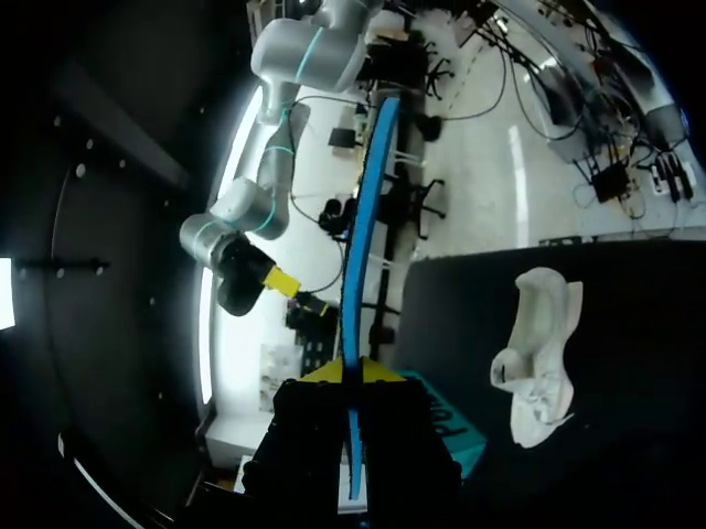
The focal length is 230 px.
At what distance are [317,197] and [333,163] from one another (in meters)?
0.599

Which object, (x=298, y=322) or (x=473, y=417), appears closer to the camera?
(x=473, y=417)

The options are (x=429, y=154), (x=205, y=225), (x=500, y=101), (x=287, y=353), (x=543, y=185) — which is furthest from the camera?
(x=287, y=353)

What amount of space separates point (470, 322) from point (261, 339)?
3.071m

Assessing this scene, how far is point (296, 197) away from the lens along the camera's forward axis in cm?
309.0

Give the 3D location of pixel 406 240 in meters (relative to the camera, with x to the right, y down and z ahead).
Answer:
(0.665, -0.377, 2.889)

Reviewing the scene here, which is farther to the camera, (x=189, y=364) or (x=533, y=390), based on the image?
(x=189, y=364)

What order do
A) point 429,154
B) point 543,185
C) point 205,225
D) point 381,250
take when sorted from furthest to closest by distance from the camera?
point 381,250, point 429,154, point 543,185, point 205,225

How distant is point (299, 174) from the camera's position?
3126mm

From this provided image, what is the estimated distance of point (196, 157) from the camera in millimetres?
2540

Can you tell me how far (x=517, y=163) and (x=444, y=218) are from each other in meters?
0.981

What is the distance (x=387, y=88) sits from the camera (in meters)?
2.832

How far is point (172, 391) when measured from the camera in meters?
2.354

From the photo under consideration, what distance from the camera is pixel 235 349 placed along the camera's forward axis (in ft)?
9.689

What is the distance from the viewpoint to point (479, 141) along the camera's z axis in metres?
1.542

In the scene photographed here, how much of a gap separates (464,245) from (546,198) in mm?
836

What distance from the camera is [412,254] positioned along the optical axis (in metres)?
2.694

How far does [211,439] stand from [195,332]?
1676mm

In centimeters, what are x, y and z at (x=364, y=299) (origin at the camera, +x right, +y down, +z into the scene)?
(15.2, 41.3, 333.5)

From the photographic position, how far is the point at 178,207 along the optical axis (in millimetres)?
2500

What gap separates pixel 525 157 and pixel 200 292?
3394mm

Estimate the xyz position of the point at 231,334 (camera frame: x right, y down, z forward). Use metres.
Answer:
(-1.775, 0.925, 2.947)

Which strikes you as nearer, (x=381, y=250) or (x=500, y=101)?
(x=500, y=101)
